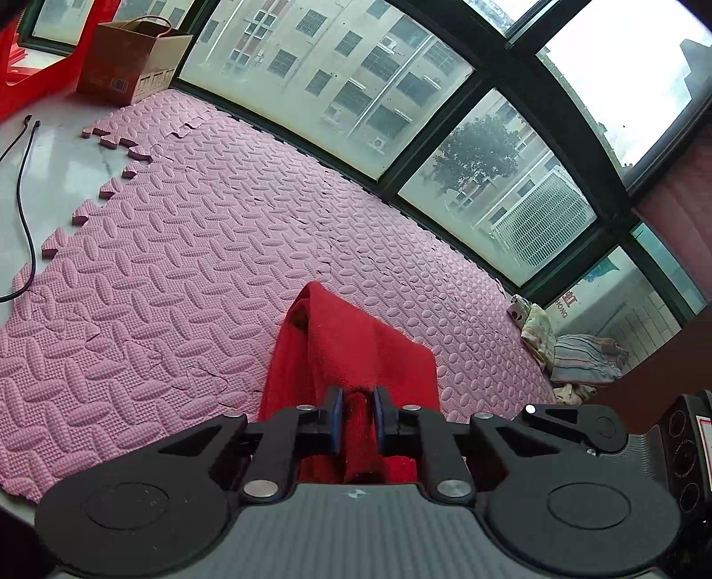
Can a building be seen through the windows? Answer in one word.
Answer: Yes
Camera-to-spot at pixel x=527, y=385 range?
Answer: Looks like 0.598 metres.
Find the depth of the spot at pixel x=347, y=213.
Answer: Its depth is about 0.580 metres.
Depth reading at the spot at pixel x=150, y=296?
Answer: Estimated at 0.243 metres.
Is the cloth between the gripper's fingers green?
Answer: No, it's red.
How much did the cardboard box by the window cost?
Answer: The photo can't show what the box cost.
